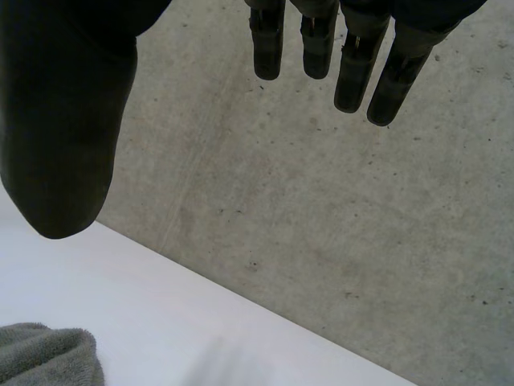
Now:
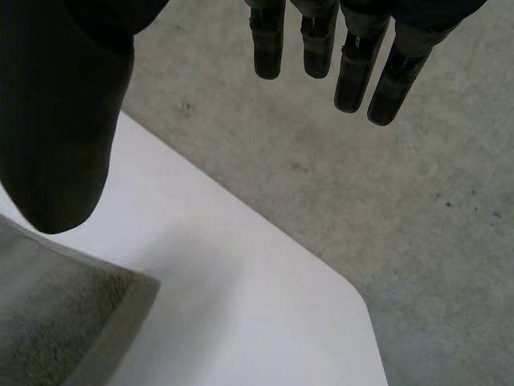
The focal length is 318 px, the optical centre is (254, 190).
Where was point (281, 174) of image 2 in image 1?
[338, 303]
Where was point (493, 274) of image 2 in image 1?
out of view
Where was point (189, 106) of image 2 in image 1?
[255, 264]
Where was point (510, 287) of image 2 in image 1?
out of view
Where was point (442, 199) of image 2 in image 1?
[477, 299]
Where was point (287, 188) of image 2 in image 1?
[345, 314]
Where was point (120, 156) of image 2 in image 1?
[220, 321]
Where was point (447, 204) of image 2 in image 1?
[483, 302]
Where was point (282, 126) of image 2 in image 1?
[330, 266]
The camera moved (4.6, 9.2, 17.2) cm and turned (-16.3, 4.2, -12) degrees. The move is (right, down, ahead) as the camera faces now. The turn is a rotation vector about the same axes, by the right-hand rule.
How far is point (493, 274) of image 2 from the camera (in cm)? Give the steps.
Match in image 1: out of view, so can't triangulate
Depth by eye ≈ 52.6 cm
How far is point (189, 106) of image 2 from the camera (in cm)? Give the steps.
Match in image 1: (255, 264)
Lens distortion: small
With the camera's turn undone = (255, 264) rotated by (16.3, -4.2, 12) degrees = (226, 169)
Parallax in y = 169 - 106 = 63 px
Pixels from centre = 169 - 190 = -21 px
Depth = (focal length × move down - pixels from centre × move ahead) / parallax = (318 × 9.2 - (-21) × 17.2) / 63 = (2925.6 - (-361.2)) / 63 = 3286.8 / 63 = 52.2 cm
